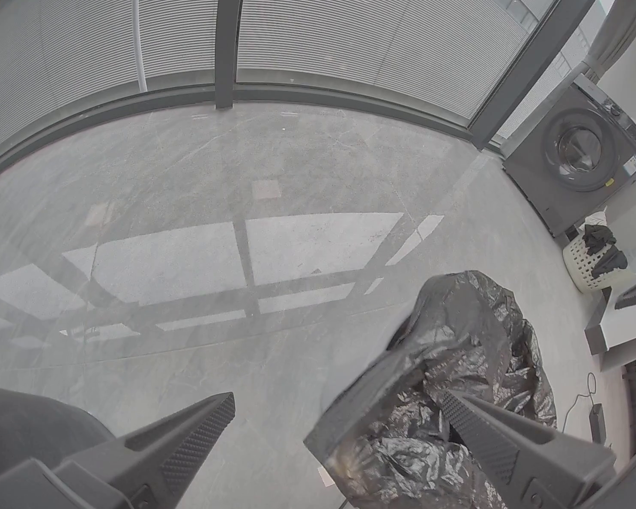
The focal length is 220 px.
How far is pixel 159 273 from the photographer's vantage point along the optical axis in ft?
1.257

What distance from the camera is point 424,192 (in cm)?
70.8

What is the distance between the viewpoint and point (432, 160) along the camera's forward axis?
34.36 inches

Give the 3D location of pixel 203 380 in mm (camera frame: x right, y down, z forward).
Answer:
(-190, 197, 303)

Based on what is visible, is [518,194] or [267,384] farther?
[518,194]

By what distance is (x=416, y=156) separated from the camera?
84.8 cm

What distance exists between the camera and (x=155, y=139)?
0.599 m

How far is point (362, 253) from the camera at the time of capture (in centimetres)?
50.4

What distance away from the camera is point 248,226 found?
48.1 cm

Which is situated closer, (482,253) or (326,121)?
(482,253)

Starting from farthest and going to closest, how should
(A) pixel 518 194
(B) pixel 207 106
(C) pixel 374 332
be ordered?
1. (A) pixel 518 194
2. (B) pixel 207 106
3. (C) pixel 374 332

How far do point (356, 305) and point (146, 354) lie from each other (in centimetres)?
39.9

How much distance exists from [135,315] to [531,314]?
1077 millimetres

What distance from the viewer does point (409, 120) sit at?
1.047 m

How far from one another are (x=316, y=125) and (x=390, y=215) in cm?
47.2

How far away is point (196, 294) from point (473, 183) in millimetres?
1140

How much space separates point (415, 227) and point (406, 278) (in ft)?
0.596

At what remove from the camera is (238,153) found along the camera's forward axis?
612 mm

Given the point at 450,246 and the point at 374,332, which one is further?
the point at 450,246

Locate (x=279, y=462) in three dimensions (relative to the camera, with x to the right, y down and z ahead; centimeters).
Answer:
(-6.8, 31.9, 25.4)

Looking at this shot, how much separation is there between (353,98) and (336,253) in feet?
2.826

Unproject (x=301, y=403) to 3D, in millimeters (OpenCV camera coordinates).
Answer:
(-30, 242, 314)

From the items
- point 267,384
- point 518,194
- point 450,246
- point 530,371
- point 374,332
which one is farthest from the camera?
point 518,194
